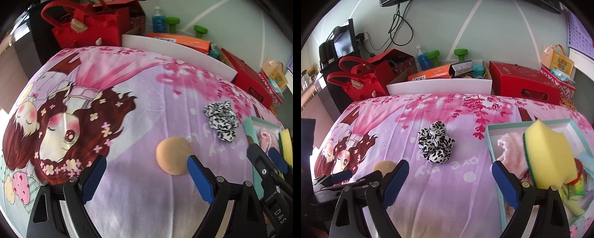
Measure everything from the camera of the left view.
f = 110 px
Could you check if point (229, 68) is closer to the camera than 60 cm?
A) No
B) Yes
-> B
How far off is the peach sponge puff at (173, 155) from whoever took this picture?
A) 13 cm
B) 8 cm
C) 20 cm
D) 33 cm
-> A
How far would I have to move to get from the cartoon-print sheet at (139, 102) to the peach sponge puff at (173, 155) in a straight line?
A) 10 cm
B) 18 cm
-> A
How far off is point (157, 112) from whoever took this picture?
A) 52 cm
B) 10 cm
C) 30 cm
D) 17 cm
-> D
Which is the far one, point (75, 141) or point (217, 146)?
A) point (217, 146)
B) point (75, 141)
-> A
